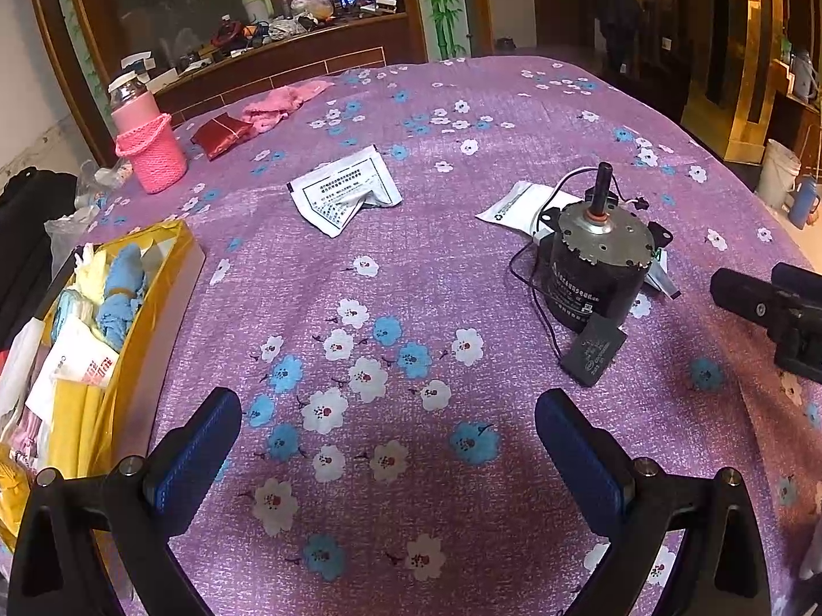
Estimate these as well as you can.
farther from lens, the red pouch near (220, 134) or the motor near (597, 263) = red pouch
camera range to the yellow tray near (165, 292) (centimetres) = 22
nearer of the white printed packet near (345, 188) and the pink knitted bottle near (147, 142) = white printed packet
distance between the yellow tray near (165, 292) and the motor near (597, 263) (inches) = 11
